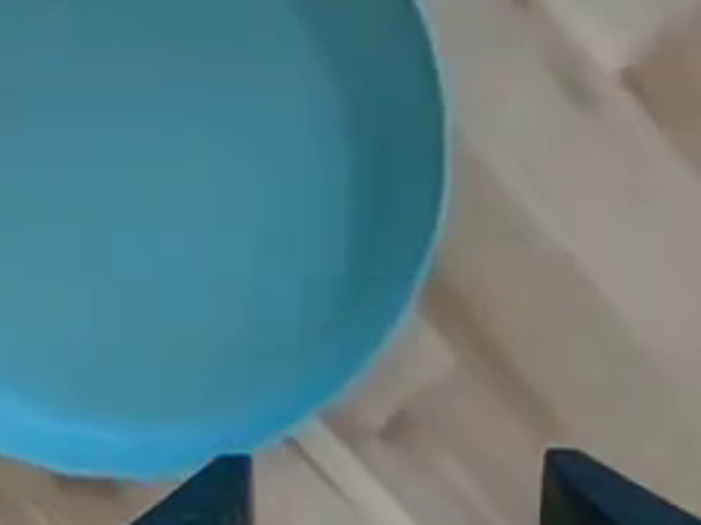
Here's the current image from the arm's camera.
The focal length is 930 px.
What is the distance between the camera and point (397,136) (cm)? 27.1 cm
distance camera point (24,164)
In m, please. 0.278 m
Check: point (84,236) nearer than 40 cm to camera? Yes
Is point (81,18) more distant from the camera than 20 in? No
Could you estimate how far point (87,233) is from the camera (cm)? 27.9 cm
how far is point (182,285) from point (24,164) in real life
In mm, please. 59 mm
